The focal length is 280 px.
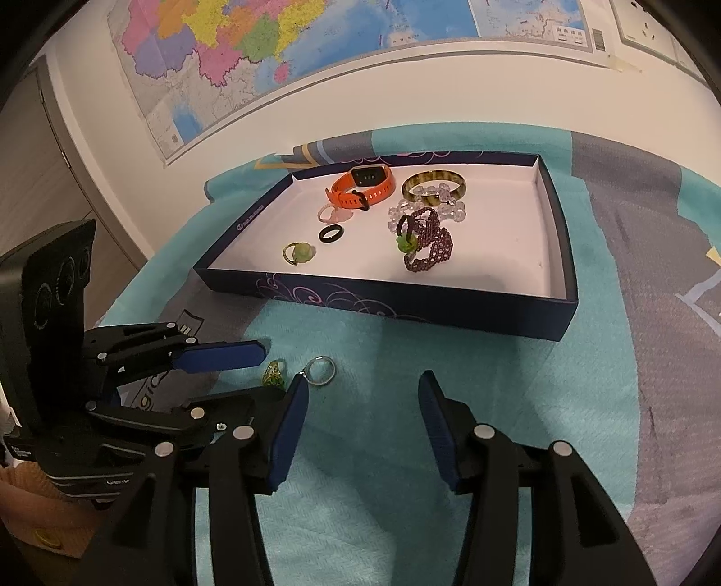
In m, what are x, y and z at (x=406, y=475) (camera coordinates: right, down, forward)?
(0.019, 0.071, 0.104)

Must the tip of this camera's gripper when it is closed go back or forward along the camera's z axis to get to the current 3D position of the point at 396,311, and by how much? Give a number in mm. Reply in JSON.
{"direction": "forward", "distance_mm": 25}

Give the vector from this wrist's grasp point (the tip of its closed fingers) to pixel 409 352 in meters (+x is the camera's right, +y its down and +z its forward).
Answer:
(0.024, -0.015, 0.015)

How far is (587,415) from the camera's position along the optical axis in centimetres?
8.9

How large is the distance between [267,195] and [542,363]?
0.322m

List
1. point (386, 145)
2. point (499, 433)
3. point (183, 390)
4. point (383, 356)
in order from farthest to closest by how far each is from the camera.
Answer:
point (386, 145) > point (183, 390) > point (383, 356) > point (499, 433)

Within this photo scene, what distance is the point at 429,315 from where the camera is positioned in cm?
14.5

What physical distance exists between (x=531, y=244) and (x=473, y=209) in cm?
6.2

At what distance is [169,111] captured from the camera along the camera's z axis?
39.0cm

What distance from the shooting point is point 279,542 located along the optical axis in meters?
0.093

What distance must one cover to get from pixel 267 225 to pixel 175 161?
0.542 m

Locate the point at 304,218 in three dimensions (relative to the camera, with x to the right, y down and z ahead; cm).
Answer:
(-6.2, -9.9, 27.8)

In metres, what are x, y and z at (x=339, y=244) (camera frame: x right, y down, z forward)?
(-0.019, -0.056, 0.226)

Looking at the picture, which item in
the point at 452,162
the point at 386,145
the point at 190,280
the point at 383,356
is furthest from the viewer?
the point at 386,145

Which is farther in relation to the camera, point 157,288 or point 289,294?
point 157,288

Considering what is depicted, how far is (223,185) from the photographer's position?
1.612 feet

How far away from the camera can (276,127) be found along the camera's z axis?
0.369 meters

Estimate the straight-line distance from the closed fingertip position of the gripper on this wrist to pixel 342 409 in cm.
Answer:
1.8

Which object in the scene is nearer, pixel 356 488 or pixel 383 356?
pixel 356 488

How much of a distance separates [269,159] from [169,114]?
350mm

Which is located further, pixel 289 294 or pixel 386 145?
pixel 386 145

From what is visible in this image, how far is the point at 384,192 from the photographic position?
0.809 ft

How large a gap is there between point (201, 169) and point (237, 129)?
196mm

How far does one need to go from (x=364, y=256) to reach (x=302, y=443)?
0.138m

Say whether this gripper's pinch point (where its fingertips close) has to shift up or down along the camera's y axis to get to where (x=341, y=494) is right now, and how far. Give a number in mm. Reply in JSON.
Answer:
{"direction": "down", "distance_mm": 46}

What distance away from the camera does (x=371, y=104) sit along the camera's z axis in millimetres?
291

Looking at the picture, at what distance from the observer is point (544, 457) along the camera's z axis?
6.2cm
